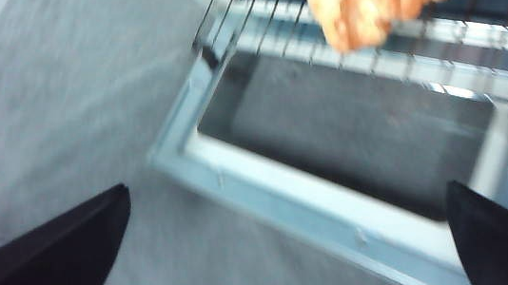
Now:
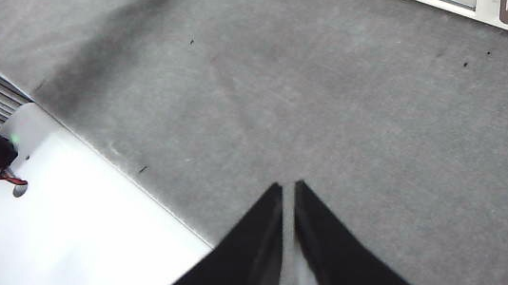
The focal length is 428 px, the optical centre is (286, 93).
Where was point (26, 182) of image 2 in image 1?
out of view
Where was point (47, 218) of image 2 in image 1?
out of view
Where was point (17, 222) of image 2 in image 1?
out of view
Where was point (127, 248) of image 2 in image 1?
out of view
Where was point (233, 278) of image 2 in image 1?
on the gripper
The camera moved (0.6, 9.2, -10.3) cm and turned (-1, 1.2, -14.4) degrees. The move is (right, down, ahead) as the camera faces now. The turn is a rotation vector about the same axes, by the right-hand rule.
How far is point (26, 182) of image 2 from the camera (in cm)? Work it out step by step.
Match in image 1: out of view, so can't triangulate
Depth ≈ 48.6 cm
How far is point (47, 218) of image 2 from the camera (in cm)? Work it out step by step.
Match in image 1: out of view, so can't triangulate
Depth ≈ 45.4 cm
